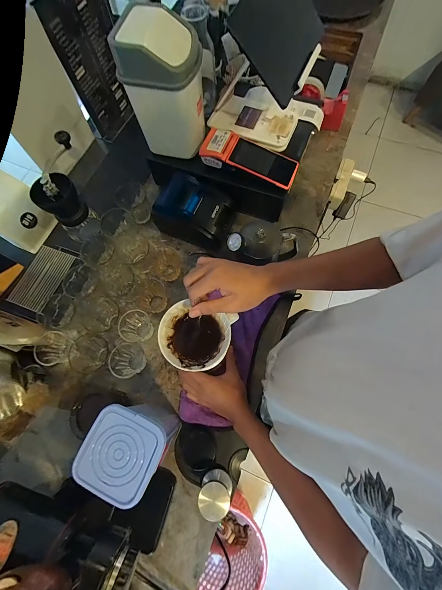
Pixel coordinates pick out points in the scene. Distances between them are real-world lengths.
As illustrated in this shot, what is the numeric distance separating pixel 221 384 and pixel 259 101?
0.676m

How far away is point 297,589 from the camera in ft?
3.633

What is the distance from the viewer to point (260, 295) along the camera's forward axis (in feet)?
1.187

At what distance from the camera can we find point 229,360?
0.528m

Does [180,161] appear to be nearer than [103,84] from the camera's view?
Yes

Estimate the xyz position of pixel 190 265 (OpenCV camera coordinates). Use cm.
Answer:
(-7.6, -7.3, 63.0)

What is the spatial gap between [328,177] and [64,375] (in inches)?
33.17

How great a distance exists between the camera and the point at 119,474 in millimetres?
340

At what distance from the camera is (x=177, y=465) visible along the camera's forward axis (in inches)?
19.67

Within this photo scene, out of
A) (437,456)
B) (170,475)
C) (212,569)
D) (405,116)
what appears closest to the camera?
(437,456)

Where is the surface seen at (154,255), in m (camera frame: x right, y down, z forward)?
(-0.161, -0.096, 0.611)

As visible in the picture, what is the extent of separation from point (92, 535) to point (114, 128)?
94.6cm

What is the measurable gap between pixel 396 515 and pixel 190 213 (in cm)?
55.8

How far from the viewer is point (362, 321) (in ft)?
0.879

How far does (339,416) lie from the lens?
236mm

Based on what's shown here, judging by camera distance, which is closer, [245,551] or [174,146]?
[174,146]

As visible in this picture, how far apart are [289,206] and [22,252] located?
708mm

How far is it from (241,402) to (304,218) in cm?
47.2

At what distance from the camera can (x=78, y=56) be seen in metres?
0.608

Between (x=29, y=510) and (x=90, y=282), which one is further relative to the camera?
(x=90, y=282)

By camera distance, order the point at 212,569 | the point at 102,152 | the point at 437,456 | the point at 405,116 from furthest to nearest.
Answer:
the point at 405,116
the point at 212,569
the point at 102,152
the point at 437,456

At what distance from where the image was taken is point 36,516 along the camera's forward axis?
1.088 feet

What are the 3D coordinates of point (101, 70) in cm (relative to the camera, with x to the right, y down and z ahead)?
(-31.9, -59.6, 66.9)
